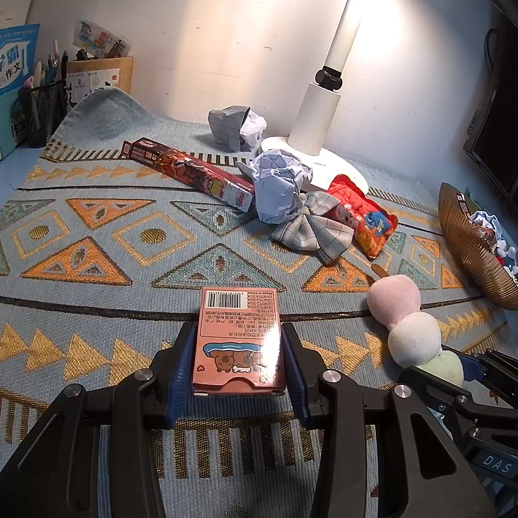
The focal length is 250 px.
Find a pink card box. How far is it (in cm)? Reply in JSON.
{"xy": [238, 339], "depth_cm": 10.9}
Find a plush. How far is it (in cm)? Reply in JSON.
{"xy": [408, 323], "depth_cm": 13.4}
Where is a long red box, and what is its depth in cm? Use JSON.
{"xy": [191, 173], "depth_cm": 21.7}
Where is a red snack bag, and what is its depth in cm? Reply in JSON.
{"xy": [362, 217], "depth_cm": 21.1}
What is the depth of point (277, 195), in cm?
17.3
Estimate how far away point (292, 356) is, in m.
0.093
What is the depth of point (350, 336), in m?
0.150
